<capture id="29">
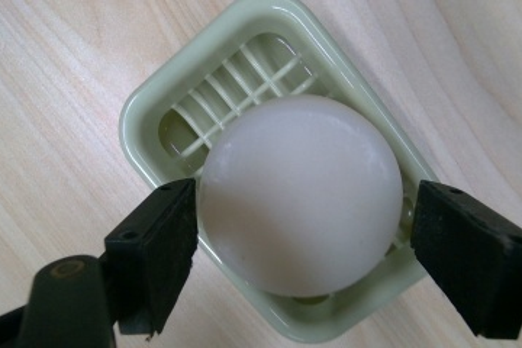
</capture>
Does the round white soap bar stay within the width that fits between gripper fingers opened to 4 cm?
No.

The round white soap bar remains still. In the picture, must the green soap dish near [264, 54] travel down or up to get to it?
Down.

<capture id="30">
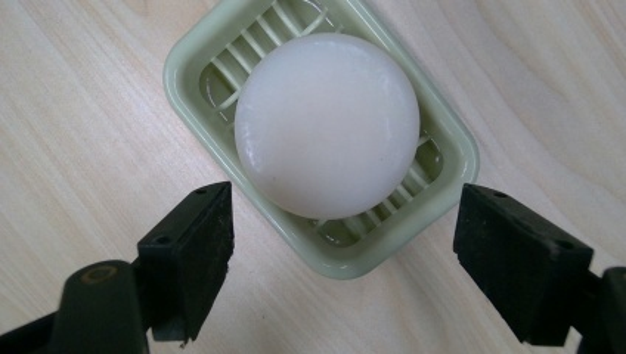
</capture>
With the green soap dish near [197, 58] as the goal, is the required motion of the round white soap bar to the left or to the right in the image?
Left.

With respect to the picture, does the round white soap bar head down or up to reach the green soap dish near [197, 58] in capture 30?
Up.

